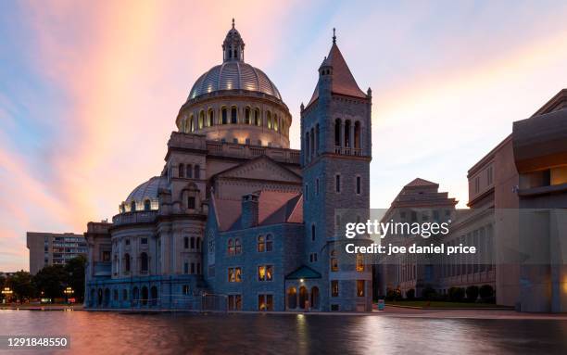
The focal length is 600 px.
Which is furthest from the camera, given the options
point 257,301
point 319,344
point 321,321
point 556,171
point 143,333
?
point 257,301

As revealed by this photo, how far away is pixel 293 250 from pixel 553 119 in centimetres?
2995

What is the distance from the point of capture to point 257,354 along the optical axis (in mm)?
21703

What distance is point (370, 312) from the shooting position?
193 feet

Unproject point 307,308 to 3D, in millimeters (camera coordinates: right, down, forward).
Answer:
(2476, 13688, 63125)

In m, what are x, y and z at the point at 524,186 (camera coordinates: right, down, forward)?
(22.32, 0.86, 55.72)

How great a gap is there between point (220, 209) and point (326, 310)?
77.5 ft

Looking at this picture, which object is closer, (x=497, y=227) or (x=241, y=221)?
(x=497, y=227)

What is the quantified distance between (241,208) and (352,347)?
5579cm

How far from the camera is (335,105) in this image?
6588cm

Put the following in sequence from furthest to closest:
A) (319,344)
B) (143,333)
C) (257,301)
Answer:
(257,301)
(143,333)
(319,344)

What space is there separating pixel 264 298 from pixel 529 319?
1235 inches

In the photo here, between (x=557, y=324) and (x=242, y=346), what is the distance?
2265 centimetres

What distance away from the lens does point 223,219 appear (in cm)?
7838

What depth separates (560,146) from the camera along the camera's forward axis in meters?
51.6

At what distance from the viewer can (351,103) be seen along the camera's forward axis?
66875mm

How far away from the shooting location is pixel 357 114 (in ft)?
220

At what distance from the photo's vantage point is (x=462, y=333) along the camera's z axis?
103 feet

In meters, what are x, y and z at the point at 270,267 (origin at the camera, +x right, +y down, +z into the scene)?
(-1.51, 10.12, 67.81)

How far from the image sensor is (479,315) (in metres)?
51.2

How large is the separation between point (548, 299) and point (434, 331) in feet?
86.4

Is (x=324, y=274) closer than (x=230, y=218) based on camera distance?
Yes

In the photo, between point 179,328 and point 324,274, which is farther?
point 324,274
